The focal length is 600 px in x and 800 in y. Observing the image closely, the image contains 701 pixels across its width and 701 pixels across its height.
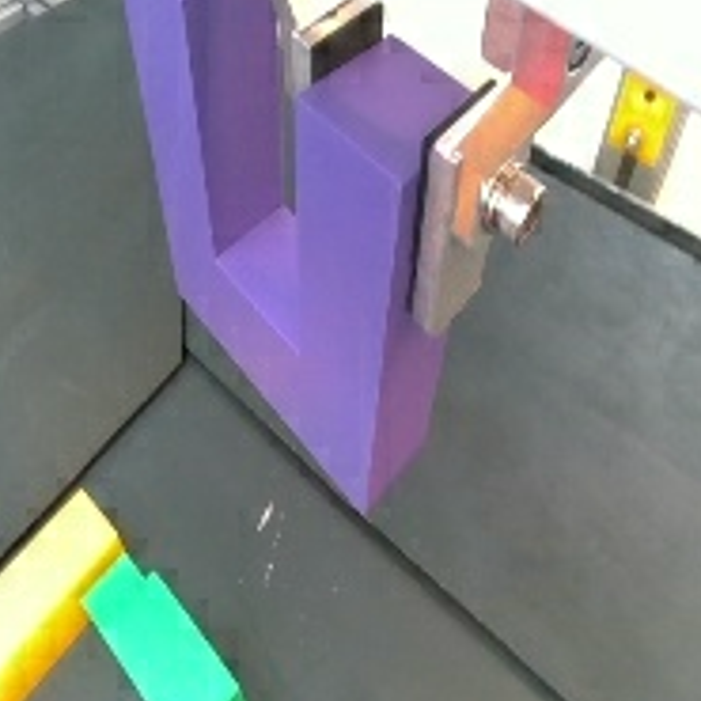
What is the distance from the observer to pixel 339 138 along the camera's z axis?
0.13 meters

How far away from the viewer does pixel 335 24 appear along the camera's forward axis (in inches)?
5.27

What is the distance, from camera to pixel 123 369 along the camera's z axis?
43.3 centimetres

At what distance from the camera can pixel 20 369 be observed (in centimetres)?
39.1

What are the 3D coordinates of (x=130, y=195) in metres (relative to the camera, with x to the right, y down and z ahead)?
(-0.164, -0.087, 0.441)

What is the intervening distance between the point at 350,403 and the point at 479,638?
0.805ft

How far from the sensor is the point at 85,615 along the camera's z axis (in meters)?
0.36

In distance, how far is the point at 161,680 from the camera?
0.25 m

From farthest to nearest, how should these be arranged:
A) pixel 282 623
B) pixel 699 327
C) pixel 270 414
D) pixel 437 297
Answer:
pixel 270 414, pixel 282 623, pixel 699 327, pixel 437 297

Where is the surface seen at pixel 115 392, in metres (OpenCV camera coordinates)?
(-0.171, 0.023, 0.429)

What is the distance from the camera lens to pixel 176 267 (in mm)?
226

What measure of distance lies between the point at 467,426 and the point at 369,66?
0.25 m

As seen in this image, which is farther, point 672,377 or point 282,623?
point 282,623

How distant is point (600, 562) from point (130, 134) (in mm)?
387

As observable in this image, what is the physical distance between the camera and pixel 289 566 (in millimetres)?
387

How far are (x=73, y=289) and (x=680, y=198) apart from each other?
18.00 inches

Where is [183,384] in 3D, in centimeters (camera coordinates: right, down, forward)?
(-12.9, 2.0, 45.8)

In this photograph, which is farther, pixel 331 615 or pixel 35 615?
pixel 331 615

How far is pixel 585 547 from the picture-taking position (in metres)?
0.34

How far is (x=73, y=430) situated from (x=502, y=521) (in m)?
0.29

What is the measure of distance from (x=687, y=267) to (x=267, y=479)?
0.28 meters

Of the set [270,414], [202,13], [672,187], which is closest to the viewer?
[202,13]
